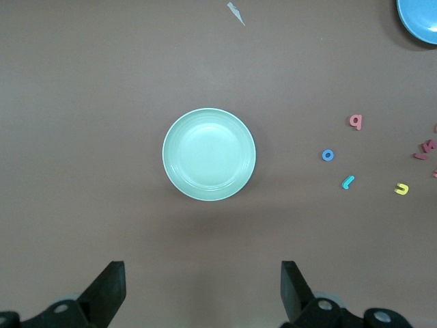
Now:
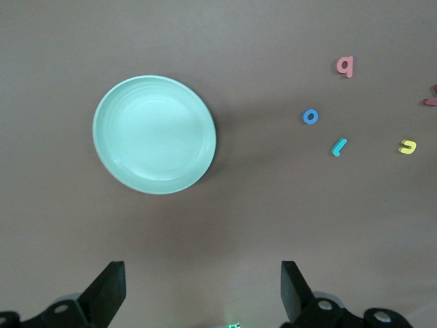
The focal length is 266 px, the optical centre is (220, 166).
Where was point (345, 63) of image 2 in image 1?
[355, 119]
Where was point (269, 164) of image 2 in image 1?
[292, 188]
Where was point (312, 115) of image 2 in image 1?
[329, 154]
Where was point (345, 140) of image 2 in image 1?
[353, 177]
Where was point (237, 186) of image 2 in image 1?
[264, 203]
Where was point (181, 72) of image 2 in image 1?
[236, 109]
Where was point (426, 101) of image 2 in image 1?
[415, 155]
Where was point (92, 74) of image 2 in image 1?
[170, 102]
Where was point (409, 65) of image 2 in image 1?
[402, 127]
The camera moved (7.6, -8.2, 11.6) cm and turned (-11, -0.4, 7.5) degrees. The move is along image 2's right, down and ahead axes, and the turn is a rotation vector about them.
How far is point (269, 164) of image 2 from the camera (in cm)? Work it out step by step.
Same point in image 1: (292, 188)
Lens distortion: small
Without the rotation = (292, 188) rotated by (11, 0.4, -7.5) degrees = (293, 127)
Parallax in y = 127 − 164 = -37 px
Pixels from centre = 127 − 166 = -39 px
Depth = (focal length × move down − pixels from centre × move ahead) ÷ parallax = (266 × (-8.2) − (-39) × 11.6) ÷ (-37) = (-2181.2 − (-452.4)) ÷ (-37) = -1728.8 ÷ (-37) = 46.7 cm
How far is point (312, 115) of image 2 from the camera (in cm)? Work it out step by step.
Same point in image 1: (329, 154)
Lens distortion: small
Without the rotation = (329, 154) rotated by (11, 0.4, -7.5) degrees = (329, 87)
Parallax in y = 87 − 115 = -28 px
Pixels from centre = 87 − 166 = -79 px
Depth = (focal length × move down − pixels from centre × move ahead) ÷ parallax = (266 × (-8.2) − (-79) × 11.6) ÷ (-28) = (-2181.2 − (-916.4)) ÷ (-28) = -1264.8 ÷ (-28) = 45.2 cm
